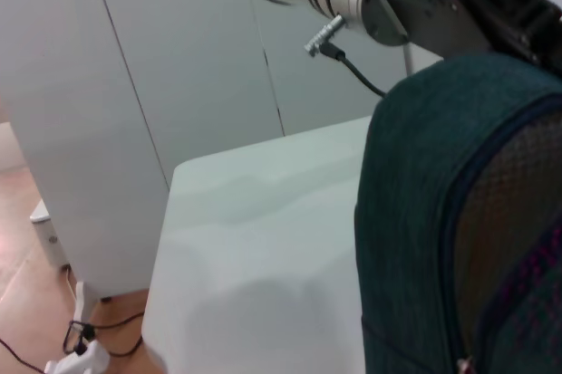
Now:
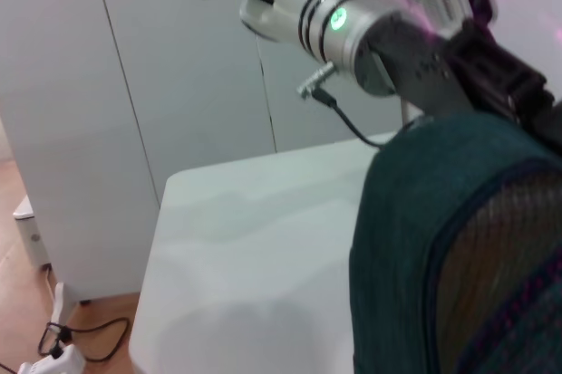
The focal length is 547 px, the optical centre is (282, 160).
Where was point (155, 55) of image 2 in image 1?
[157, 48]
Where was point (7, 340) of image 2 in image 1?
[32, 341]
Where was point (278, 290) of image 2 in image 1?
[290, 267]
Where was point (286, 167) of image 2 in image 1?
[293, 147]
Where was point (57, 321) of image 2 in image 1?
[80, 319]
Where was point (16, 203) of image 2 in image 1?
[32, 207]
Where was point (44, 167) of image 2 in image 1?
[56, 167]
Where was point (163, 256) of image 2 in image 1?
[173, 242]
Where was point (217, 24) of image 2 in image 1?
[216, 13]
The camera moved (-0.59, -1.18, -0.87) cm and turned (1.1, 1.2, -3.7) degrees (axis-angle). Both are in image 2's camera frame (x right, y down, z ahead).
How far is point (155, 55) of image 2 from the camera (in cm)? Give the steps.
Same point in image 1: (157, 48)
Lens distortion: small
With the camera's turn undone = (157, 48) rotated by (-1.1, -1.2, 3.7) degrees = (153, 50)
Disparity in y = 50 - 55 = -5 px, too small to triangulate
Estimated depth ~ 149.2 cm
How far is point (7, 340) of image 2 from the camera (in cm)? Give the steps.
Same point in image 1: (32, 341)
Lens distortion: small
With the camera's turn undone = (32, 341) rotated by (-1.1, -1.2, 3.7) degrees = (5, 337)
Disparity in y = 337 - 340 = -3 px, too small to triangulate
Estimated depth ~ 191.5 cm
